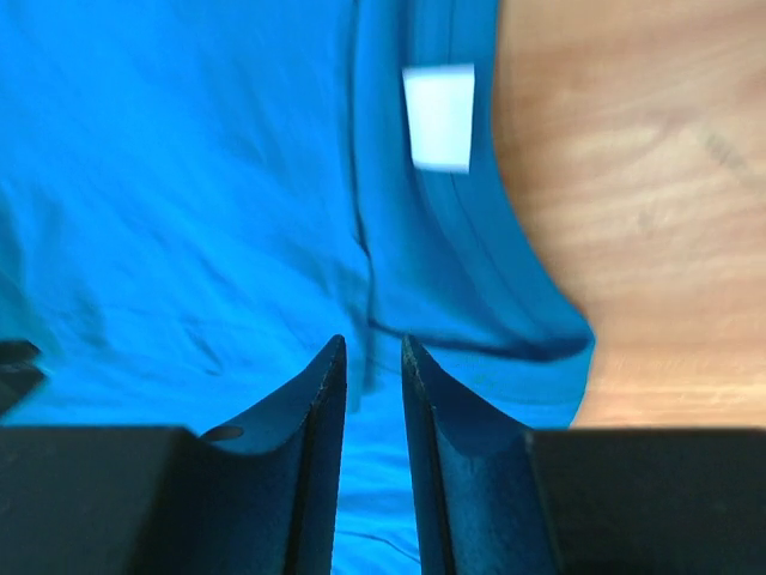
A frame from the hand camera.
Carrying the small white label to the fabric at (217, 204) means a horizontal move to the left in the frame.
Considering only the image's vertical axis, the way the small white label lies from the fabric at (217, 204) is up.
